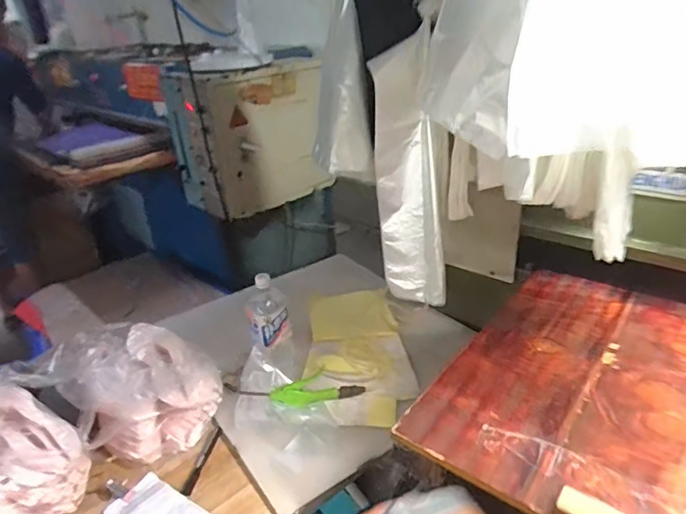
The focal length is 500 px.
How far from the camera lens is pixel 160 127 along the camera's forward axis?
2126 millimetres

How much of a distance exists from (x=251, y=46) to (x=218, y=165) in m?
0.388

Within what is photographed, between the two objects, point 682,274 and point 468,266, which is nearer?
point 682,274

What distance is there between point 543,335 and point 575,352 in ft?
0.186

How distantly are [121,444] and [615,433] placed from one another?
760 millimetres

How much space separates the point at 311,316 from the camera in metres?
1.184

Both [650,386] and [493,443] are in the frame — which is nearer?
[493,443]

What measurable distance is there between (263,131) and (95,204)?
4.265 feet

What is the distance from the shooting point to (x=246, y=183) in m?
1.670

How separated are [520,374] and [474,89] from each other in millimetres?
413

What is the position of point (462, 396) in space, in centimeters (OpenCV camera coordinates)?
(16.8, 19.6, 69.7)

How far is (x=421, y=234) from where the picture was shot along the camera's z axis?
86.8 cm

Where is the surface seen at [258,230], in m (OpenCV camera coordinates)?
(-0.331, -0.102, 1.931)

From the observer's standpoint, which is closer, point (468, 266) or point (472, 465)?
point (472, 465)

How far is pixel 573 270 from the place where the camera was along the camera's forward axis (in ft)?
3.137

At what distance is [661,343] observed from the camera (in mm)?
761

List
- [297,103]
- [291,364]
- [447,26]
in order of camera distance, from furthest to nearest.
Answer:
[297,103] > [291,364] > [447,26]

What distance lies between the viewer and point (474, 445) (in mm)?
624

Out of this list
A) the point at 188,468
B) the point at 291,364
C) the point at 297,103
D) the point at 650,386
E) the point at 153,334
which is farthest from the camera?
the point at 297,103

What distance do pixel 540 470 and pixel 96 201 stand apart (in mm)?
2400

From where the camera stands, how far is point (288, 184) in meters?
1.761

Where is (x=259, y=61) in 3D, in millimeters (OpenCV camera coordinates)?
(-261, -609, 1542)

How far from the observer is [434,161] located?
800 mm
